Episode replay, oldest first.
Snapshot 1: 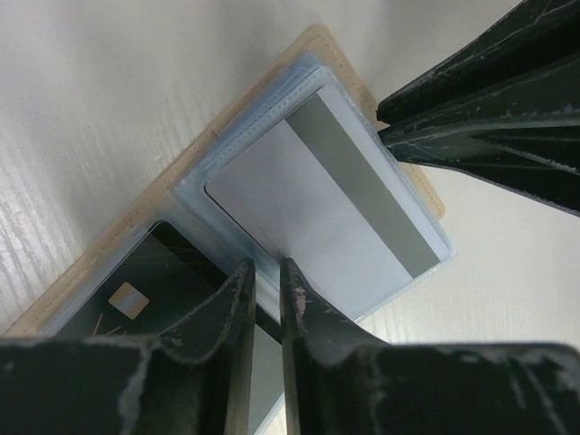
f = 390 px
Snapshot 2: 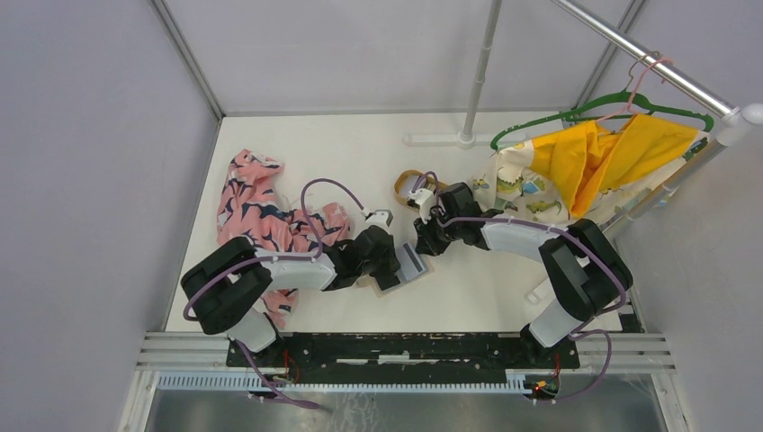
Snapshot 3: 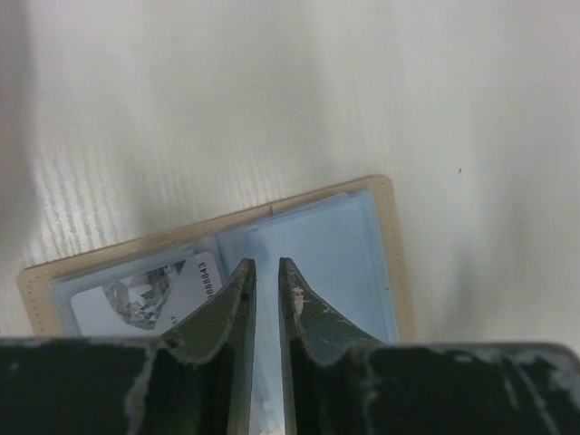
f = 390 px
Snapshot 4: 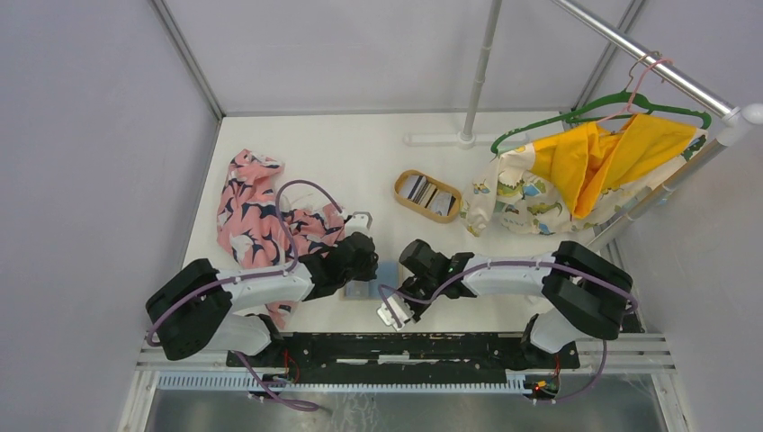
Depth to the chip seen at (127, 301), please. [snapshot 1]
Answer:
Roughly 129 mm.
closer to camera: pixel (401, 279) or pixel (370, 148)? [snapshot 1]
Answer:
Pixel (370, 148) is nearer.
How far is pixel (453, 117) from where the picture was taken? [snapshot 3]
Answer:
About 195 mm.
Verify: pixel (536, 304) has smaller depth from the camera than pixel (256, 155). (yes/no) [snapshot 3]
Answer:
No.
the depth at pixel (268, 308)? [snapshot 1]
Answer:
Pixel (268, 308) sits about 155 mm away.
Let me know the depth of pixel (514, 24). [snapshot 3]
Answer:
About 201 mm.
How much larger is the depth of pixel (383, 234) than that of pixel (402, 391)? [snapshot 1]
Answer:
by 123 mm
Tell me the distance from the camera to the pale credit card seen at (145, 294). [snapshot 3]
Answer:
Somewhere near 146 mm.
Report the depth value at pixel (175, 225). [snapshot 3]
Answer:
The camera is 157 mm from pixel (175, 225).
